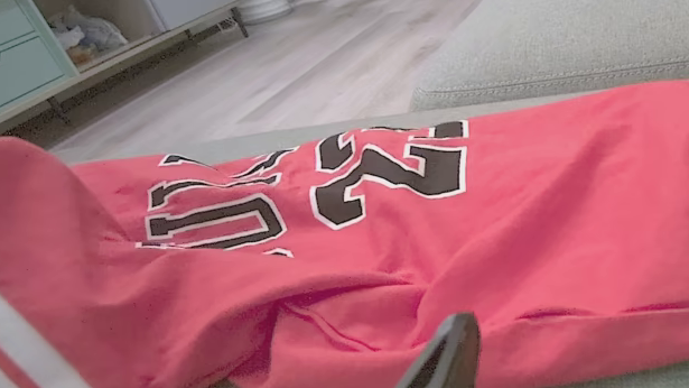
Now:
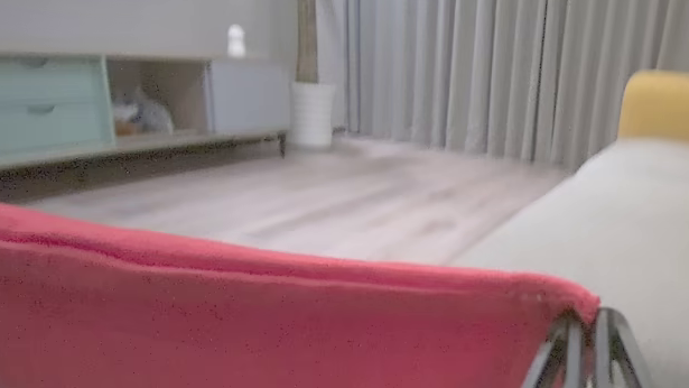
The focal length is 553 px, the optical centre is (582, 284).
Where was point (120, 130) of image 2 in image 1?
[76, 59]
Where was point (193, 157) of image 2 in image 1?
[161, 67]
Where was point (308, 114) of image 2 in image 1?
out of view
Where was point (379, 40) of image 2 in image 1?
out of view
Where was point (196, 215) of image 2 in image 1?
[188, 118]
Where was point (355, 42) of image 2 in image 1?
out of view
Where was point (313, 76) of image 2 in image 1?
out of view
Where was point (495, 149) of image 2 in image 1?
out of view
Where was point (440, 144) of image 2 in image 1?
out of view
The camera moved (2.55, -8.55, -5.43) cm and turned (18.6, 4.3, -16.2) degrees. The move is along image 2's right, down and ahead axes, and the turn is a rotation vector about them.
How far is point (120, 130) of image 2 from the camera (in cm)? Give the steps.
Match in image 1: (76, 59)
Lens distortion: too large to triangulate
Estimated depth ≈ 216.4 cm
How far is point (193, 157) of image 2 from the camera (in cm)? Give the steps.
Match in image 1: (161, 67)
Lens distortion: too large to triangulate
Estimated depth ≈ 267.9 cm
